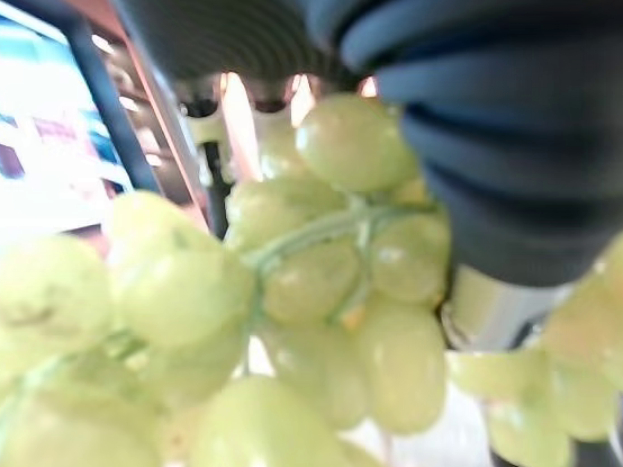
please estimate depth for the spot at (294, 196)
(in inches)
4 inches.
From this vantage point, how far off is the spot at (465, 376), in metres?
0.11 metres.
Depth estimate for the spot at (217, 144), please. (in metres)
0.14 metres.
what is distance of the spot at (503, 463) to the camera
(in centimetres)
34 centimetres.
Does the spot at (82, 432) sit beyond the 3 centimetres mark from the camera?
Yes.
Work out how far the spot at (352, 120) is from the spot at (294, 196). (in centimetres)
2 centimetres.
